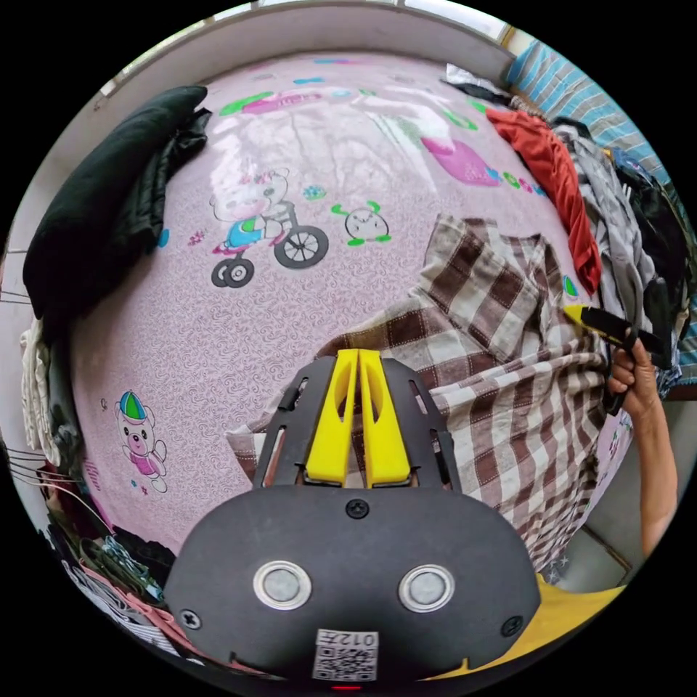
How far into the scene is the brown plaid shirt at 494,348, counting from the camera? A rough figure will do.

7 inches or so.

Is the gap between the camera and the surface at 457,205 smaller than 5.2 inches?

No

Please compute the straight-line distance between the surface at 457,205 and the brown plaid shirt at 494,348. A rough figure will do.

The distance is about 8 inches.

